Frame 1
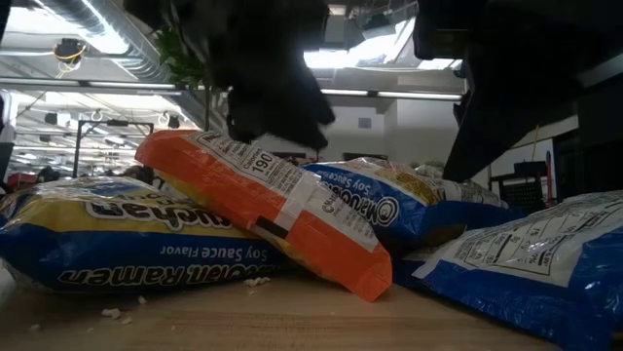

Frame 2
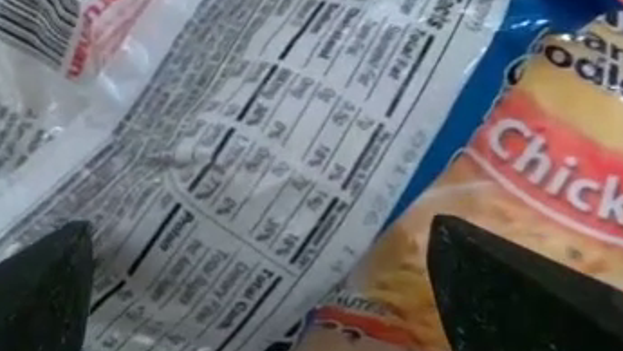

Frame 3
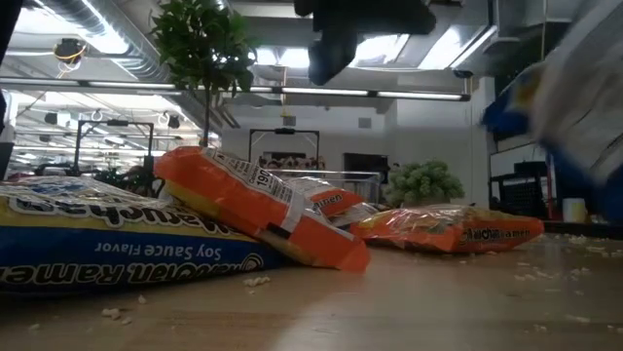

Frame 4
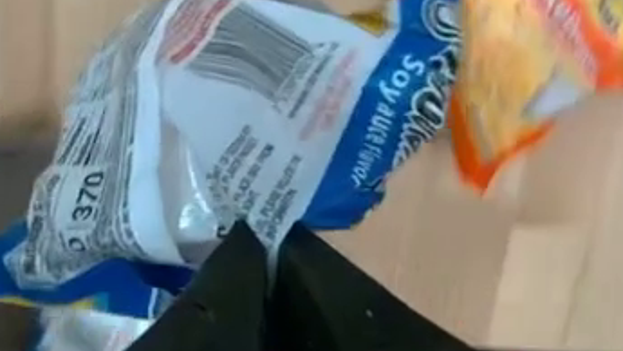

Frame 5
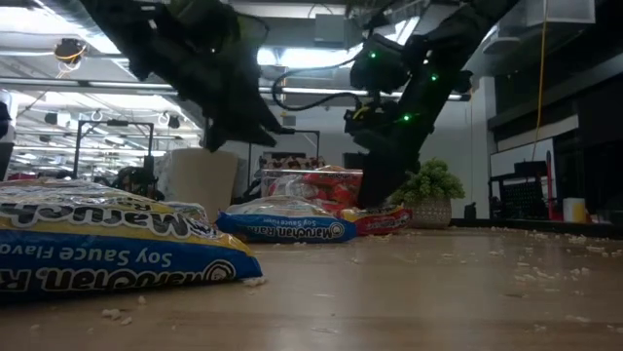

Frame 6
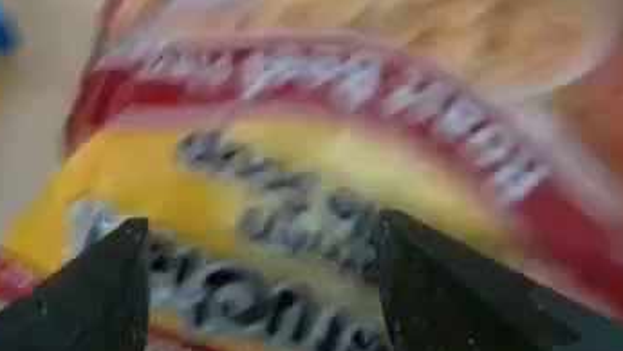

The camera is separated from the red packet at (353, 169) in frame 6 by 11.4 centimeters.
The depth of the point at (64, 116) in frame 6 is 13.9 centimeters.
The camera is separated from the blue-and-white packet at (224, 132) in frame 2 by 9.7 centimeters.
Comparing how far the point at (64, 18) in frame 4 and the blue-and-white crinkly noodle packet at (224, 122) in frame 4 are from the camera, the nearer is the blue-and-white crinkly noodle packet at (224, 122) in frame 4.
